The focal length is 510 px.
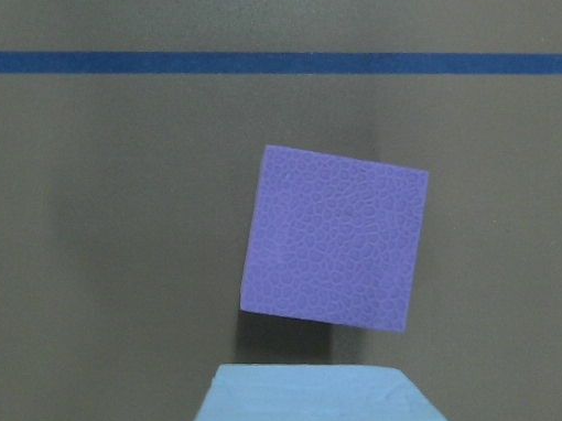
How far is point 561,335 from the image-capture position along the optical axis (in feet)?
0.832

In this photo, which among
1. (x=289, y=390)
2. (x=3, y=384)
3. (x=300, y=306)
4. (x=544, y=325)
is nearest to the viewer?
(x=289, y=390)

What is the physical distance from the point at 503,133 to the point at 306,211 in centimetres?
12.6

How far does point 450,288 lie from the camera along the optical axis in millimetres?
249

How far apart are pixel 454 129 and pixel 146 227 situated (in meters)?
0.155

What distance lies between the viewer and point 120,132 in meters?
0.237

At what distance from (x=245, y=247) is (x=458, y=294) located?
4.22 inches

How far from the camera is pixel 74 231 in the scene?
0.772ft

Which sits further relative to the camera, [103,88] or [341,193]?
[103,88]

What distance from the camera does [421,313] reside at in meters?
0.248

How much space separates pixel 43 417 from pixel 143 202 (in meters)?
0.112

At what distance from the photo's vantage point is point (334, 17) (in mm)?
245

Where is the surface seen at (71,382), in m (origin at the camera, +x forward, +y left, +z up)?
(0.235, 0.099, -0.081)

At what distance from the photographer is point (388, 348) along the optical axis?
247 mm

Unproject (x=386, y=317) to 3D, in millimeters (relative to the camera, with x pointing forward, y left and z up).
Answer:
(184, -38, -39)

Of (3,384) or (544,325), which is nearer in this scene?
(3,384)

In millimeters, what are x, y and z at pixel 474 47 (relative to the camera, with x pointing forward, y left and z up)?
(250, -93, 78)

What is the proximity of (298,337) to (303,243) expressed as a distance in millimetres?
78

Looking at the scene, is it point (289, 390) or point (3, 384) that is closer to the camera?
point (289, 390)

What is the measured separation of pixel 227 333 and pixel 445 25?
18.1 cm

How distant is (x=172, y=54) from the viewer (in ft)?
0.785

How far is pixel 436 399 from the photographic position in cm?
24.9

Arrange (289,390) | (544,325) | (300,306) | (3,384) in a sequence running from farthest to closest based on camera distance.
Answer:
(544,325) → (3,384) → (300,306) → (289,390)
